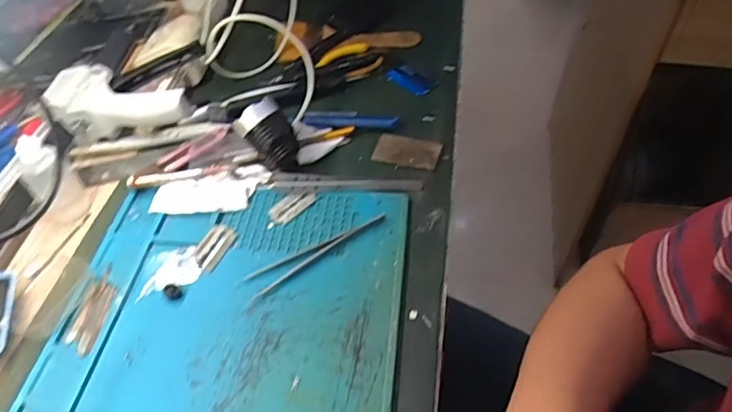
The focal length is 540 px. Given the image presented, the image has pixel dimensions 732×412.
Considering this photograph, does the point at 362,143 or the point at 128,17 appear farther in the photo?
the point at 128,17

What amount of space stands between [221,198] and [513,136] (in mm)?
1548

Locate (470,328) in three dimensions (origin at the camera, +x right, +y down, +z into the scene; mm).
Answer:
(134, 159, 694)

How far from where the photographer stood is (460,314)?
69.6 cm

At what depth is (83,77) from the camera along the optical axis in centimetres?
51.9

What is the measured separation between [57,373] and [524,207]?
1.720 m

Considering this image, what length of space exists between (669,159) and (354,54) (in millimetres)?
1014

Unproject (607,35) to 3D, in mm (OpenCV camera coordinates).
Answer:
(655, -462, 1460)

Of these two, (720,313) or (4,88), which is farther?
(4,88)

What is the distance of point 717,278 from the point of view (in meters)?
0.329

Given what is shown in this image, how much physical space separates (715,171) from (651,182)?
6.40 inches

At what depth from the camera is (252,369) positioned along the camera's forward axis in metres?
0.370

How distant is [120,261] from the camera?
1.410 feet

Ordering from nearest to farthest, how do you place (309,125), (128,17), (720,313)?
(720,313)
(309,125)
(128,17)

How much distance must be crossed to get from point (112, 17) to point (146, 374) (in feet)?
1.582

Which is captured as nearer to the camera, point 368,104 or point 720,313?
point 720,313

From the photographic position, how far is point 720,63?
79.0 centimetres

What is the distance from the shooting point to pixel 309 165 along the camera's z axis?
1.598 ft

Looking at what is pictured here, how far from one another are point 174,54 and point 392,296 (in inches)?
12.75

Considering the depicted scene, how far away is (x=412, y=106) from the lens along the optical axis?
0.545 m

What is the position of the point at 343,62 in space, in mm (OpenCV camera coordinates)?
(-24, -155, 583)

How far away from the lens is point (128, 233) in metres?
0.450

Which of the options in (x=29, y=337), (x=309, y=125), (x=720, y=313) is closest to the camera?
(x=720, y=313)
